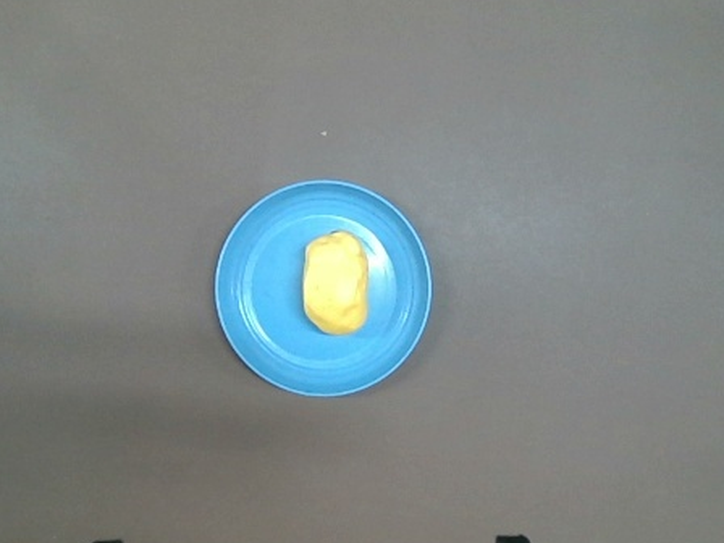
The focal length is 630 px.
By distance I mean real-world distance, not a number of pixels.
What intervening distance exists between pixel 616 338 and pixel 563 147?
18.8 centimetres

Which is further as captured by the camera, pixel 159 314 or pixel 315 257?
pixel 159 314

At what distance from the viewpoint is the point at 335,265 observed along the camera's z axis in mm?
549

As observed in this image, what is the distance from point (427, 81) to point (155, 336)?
0.350m

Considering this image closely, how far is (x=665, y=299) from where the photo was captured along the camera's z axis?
0.600 meters

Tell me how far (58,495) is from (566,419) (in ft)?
1.634

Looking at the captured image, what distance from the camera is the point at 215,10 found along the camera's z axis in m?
0.590

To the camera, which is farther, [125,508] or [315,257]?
[125,508]

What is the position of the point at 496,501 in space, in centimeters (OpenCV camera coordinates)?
(13.2, 22.5, 59.6)

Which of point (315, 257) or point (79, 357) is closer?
point (315, 257)

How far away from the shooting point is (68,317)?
587 millimetres

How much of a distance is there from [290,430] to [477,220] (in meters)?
0.268

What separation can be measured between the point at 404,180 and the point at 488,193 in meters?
0.080

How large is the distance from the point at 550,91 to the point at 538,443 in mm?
334

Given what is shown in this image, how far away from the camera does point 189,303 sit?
1.936ft

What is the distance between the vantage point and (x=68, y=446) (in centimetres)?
58.6

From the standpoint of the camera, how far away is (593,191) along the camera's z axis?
23.56 inches

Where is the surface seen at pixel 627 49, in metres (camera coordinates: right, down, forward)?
(0.247, -0.206, 0.599)

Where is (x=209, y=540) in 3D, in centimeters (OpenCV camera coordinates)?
(-14.9, 26.2, 58.8)

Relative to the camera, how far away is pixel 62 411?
0.586 meters

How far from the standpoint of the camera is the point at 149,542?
1.925ft
